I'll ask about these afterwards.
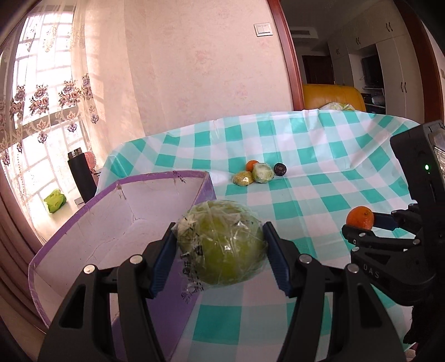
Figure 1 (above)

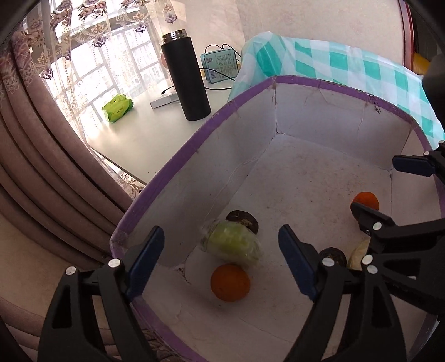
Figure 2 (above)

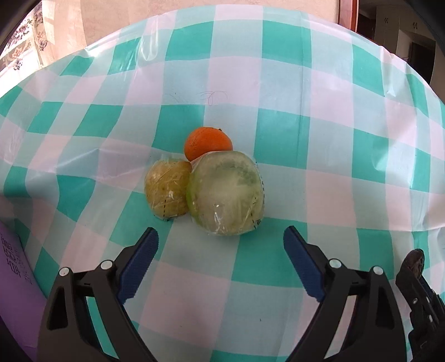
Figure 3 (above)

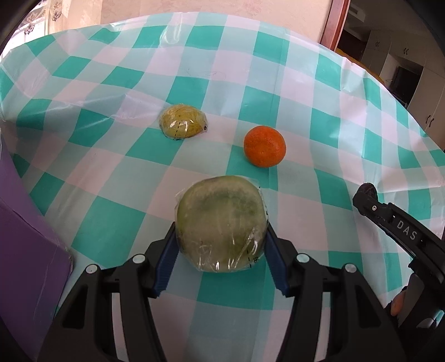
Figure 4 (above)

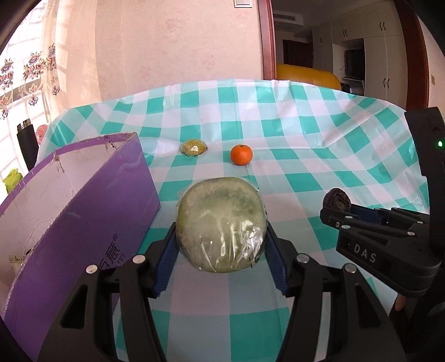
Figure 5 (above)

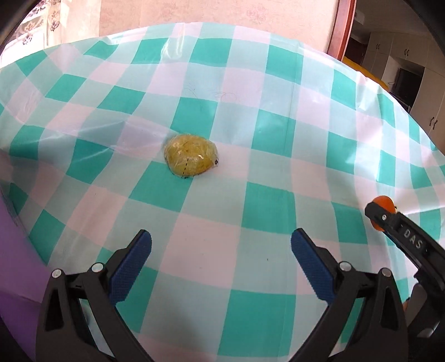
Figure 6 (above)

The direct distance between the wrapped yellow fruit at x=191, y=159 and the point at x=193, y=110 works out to 9 cm.
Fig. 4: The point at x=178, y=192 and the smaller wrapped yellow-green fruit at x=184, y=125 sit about 8 cm from each other.
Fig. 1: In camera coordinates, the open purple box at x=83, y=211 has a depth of 26 cm.
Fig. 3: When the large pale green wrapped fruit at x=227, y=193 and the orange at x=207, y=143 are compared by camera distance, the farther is the orange.
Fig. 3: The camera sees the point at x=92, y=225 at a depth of 14 cm.
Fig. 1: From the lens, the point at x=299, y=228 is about 28 cm away.
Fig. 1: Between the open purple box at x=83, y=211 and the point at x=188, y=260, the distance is 32 cm.
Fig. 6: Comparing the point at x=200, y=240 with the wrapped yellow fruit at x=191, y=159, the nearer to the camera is the point at x=200, y=240.
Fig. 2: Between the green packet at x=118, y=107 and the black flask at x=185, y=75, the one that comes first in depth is the black flask.
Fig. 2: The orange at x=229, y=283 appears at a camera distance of 14 cm.
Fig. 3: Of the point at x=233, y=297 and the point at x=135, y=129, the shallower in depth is the point at x=233, y=297.
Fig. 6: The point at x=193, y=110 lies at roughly 22 cm from the camera.
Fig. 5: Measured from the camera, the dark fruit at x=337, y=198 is 16 cm away.
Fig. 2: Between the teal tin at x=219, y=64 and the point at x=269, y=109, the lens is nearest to the point at x=269, y=109.
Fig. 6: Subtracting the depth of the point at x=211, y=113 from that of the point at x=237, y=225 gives -7 cm.
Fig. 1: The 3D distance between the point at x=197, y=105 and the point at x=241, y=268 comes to 100 cm.
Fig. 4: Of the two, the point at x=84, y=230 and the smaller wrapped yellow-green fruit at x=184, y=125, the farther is the smaller wrapped yellow-green fruit at x=184, y=125.
